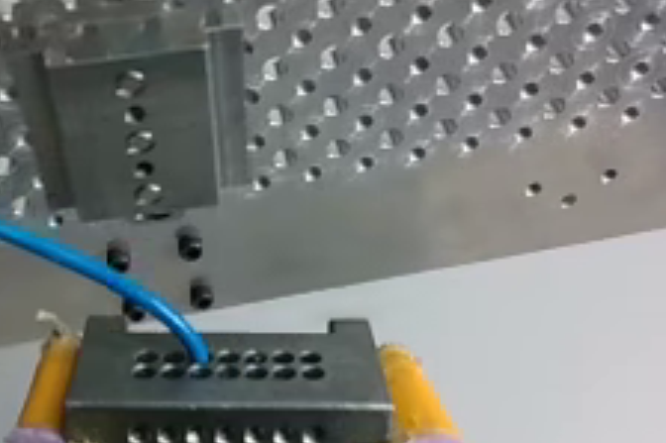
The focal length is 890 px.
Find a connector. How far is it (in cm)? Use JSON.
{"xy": [224, 402], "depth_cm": 11.1}
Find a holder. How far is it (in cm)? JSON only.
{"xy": [126, 132], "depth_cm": 17.4}
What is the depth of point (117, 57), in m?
0.162
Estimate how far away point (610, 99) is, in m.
0.333
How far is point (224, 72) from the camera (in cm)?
17.4
